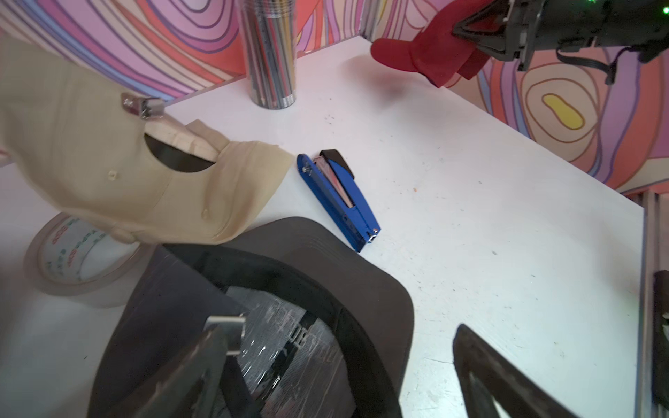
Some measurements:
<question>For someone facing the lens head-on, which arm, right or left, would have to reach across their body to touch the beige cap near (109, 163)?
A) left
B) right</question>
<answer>A</answer>
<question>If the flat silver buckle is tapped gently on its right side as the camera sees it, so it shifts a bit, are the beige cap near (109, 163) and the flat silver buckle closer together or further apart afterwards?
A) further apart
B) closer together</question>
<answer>B</answer>
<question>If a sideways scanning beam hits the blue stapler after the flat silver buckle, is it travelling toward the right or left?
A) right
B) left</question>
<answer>A</answer>
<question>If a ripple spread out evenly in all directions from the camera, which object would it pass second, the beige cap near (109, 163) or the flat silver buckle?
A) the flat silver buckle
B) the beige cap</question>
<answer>B</answer>
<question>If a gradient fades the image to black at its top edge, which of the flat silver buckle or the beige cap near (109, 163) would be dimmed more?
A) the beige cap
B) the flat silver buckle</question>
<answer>A</answer>
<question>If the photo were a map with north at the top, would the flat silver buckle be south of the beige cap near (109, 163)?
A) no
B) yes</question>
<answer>B</answer>
